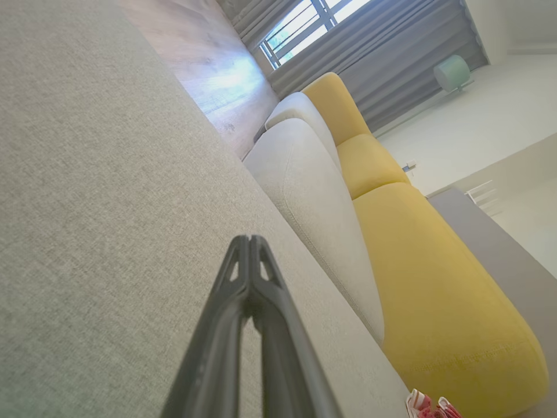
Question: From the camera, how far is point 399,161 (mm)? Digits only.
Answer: 2603

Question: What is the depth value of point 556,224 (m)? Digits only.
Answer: 1.591

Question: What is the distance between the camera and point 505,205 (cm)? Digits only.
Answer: 189.4

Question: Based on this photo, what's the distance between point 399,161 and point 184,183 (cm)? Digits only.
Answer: 264.7

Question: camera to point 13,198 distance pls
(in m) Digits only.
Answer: 0.118

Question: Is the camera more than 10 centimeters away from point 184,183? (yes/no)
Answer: Yes

